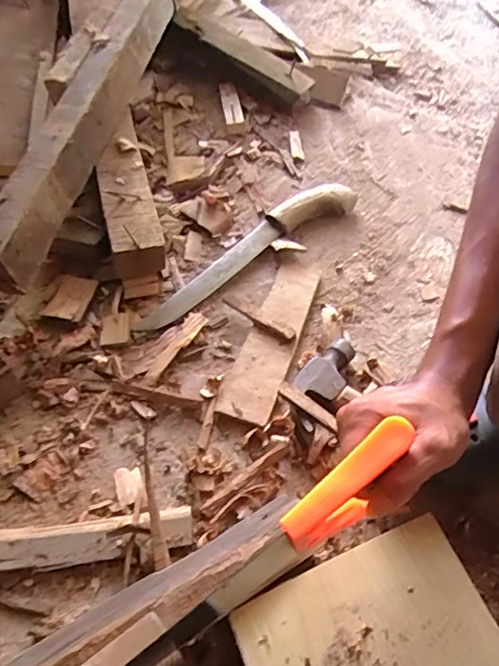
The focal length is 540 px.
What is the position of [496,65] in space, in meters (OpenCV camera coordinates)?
(0.520, -0.559, 1.120)

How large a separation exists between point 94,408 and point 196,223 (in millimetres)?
300

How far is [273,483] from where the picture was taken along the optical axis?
20.58 inches

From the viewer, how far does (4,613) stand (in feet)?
1.536

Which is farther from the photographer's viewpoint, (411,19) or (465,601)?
(411,19)

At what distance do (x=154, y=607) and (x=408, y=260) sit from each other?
20.72 inches

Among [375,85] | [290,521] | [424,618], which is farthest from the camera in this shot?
[375,85]

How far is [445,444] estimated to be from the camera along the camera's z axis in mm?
327

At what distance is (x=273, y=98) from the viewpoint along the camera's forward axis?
3.022 ft

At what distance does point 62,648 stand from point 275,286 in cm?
44.1

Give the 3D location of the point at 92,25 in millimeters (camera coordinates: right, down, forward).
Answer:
(-218, -431, 799)

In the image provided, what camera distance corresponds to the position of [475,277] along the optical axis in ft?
1.263

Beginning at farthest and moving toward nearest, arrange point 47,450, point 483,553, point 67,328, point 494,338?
1. point 67,328
2. point 47,450
3. point 483,553
4. point 494,338

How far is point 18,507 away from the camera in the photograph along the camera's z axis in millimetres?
527

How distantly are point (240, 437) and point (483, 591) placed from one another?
27.3 cm

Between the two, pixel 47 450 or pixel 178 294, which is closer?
pixel 47 450

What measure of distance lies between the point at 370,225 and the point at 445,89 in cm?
47.9

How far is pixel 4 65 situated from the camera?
0.893m

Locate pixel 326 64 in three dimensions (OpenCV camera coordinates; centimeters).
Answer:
(13.9, -47.4, 97.0)

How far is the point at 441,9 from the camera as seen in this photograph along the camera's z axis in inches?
50.56

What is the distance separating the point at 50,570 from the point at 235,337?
0.310 metres

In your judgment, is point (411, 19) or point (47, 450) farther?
point (411, 19)

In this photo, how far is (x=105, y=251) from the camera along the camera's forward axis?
0.720 meters
